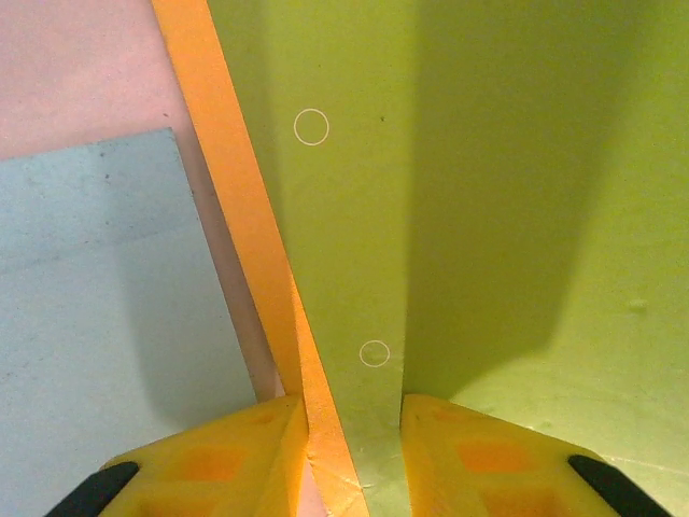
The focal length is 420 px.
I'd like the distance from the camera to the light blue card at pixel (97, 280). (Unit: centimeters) 7.4 centimeters
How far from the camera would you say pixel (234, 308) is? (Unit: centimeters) 8.5 centimeters
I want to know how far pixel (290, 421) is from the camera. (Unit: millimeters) 78 millimeters
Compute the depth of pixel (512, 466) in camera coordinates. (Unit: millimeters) 66 millimeters
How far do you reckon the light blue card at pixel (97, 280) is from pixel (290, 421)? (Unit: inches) 1.7 inches
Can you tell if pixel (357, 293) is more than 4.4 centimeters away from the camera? yes
